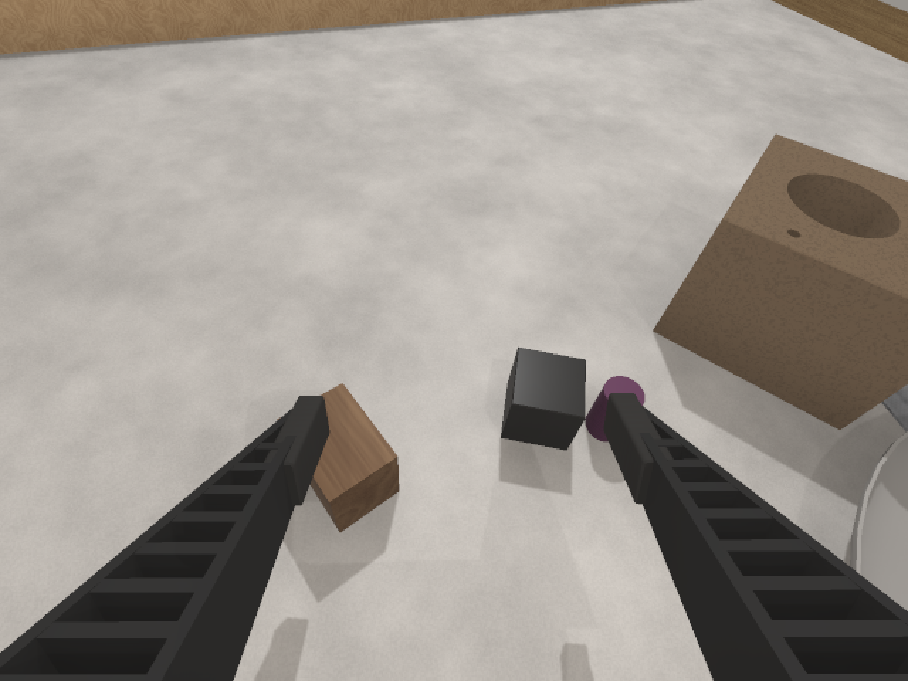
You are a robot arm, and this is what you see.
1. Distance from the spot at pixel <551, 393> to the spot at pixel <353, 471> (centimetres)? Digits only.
8
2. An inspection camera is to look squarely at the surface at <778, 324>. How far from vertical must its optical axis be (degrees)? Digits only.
90
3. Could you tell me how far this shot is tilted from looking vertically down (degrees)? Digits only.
39
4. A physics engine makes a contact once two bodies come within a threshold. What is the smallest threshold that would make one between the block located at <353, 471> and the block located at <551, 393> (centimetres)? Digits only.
5
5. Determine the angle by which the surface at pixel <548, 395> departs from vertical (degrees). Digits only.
90
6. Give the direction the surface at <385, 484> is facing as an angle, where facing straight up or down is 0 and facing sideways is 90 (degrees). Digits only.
90
